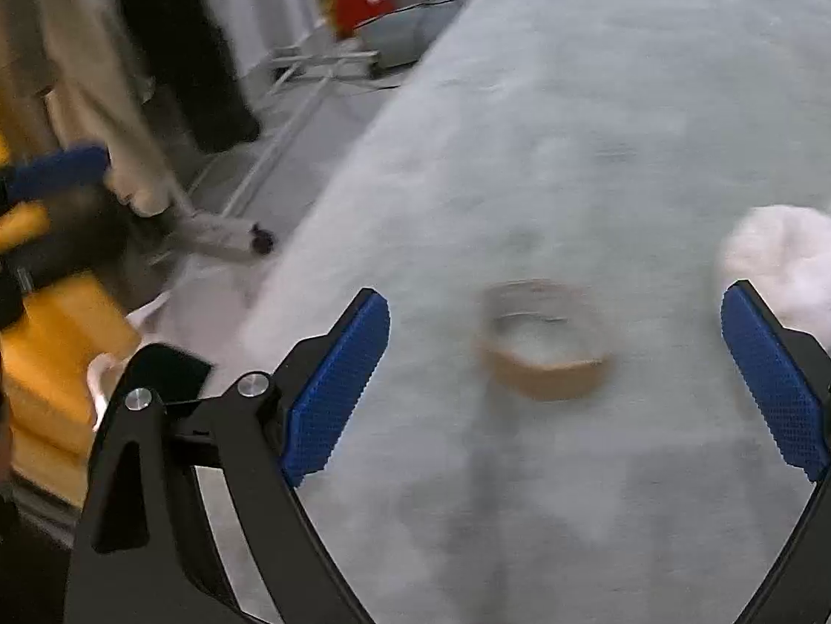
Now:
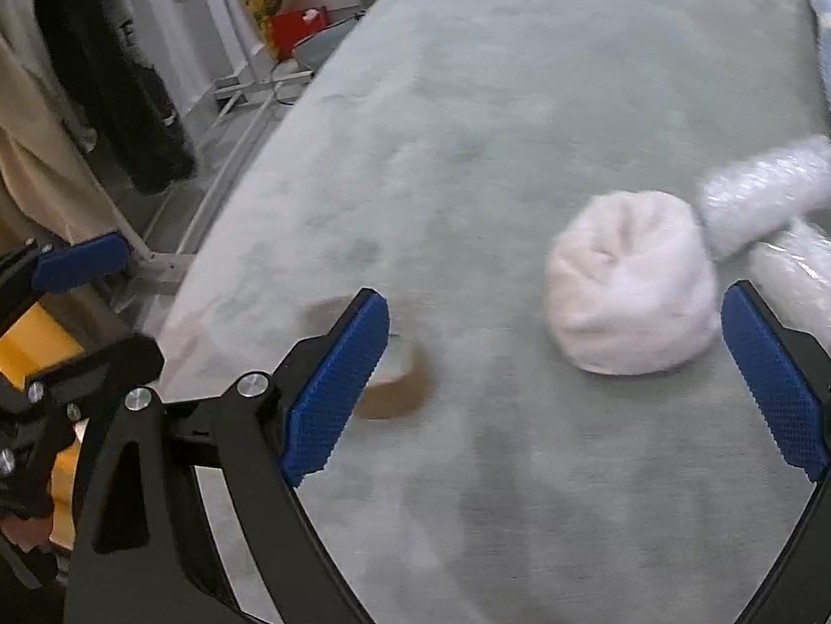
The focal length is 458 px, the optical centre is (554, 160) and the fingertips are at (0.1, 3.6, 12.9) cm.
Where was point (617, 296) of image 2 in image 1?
[793, 291]
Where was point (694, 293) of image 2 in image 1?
out of view
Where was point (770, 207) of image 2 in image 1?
out of view
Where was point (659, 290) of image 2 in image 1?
[825, 288]
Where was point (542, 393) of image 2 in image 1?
[709, 378]
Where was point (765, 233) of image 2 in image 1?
out of view
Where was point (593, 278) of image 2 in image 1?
[770, 276]
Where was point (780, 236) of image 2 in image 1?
out of view
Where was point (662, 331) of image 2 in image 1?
[823, 322]
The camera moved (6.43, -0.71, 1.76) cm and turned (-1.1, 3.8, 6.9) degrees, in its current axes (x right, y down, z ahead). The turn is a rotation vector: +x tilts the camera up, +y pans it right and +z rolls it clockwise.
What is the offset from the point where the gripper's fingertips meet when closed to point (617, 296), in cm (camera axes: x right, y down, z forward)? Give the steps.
Same point in image 1: (793, 291)
Lens distortion: too large to triangulate
Depth by eye ≈ 13.6 cm
Right of the camera ≈ 1.9 cm
Down from the camera ≈ 4.2 cm
From the fingertips = (right, down, depth) - fingertips = (1.9, 4.2, 13.6) - (0.1, 3.6, 12.9) = (1.8, 0.6, 0.7) cm
Would the fingertips close on that exact spot? maybe
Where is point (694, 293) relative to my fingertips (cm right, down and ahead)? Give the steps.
Same point in image 1: out of view, so can't triangulate
Depth by eye ≈ 14.1 cm
Right of the camera ≈ 4.6 cm
Down from the camera ≈ 4.4 cm
From the fingertips = (right, down, depth) - fingertips = (4.6, 4.4, 14.1) - (0.1, 3.6, 12.9) = (4.5, 0.8, 1.2) cm
Would the fingertips close on that exact spot? maybe
